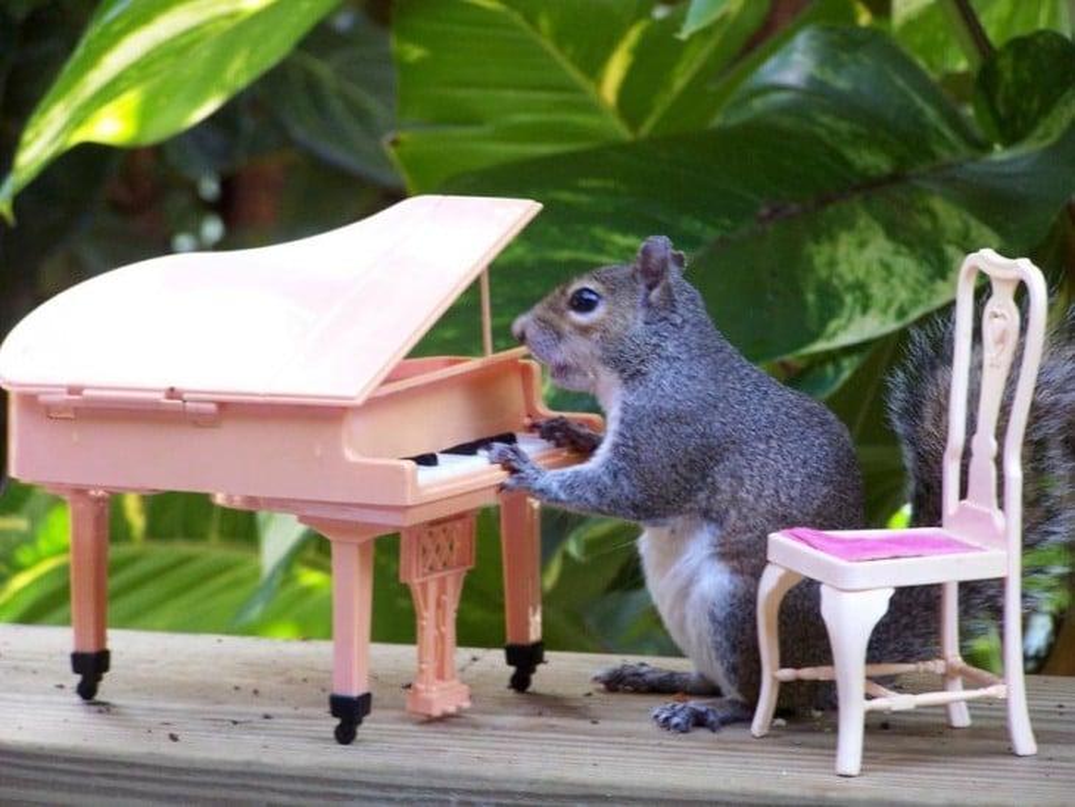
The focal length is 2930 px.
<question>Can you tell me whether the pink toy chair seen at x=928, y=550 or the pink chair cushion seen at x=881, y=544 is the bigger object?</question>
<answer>the pink toy chair</answer>
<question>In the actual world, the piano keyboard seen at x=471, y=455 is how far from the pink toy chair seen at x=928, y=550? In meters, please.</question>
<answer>about 0.168m</answer>
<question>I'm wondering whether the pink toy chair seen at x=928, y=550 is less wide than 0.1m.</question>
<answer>yes</answer>
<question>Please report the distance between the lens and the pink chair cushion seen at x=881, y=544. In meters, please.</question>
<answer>about 0.987m</answer>
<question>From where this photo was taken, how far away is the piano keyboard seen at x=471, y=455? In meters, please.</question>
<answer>about 1.042m</answer>
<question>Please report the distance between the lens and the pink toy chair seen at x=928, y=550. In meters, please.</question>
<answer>about 0.984m</answer>
